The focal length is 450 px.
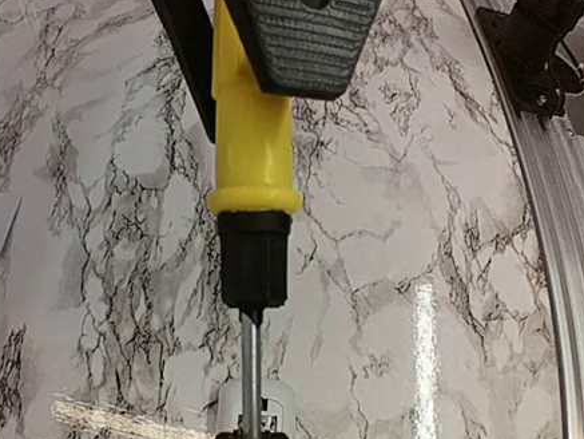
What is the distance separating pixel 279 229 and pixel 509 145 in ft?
1.290

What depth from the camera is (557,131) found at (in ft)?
1.403

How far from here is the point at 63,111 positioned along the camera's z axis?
365 millimetres

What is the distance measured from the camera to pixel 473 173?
378 mm

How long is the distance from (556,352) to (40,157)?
1.447ft

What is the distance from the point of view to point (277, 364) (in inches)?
10.71

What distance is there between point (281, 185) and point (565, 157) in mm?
435

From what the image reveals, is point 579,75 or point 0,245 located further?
point 579,75

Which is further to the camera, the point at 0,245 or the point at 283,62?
the point at 0,245

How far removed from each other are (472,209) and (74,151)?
33.4 cm

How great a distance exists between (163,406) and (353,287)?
0.147 meters

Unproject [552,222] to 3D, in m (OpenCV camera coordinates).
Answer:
(0.234, 0.003, 0.360)

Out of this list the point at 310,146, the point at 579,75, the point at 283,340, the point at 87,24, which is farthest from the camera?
the point at 579,75

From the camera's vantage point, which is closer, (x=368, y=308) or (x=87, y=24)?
(x=368, y=308)

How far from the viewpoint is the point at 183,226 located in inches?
12.45

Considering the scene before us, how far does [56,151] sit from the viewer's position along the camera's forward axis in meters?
0.340

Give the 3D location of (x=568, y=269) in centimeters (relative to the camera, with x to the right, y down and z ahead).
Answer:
(23.6, 4.2, 33.5)

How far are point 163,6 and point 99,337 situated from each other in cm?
22.9

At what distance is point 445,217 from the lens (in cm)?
34.8

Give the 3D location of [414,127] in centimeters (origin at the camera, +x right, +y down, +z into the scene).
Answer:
(11.3, -8.3, 39.9)

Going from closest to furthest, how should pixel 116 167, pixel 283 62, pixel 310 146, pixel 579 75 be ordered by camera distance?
1. pixel 283 62
2. pixel 116 167
3. pixel 310 146
4. pixel 579 75

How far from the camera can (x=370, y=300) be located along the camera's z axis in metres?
0.303

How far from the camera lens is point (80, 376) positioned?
250mm
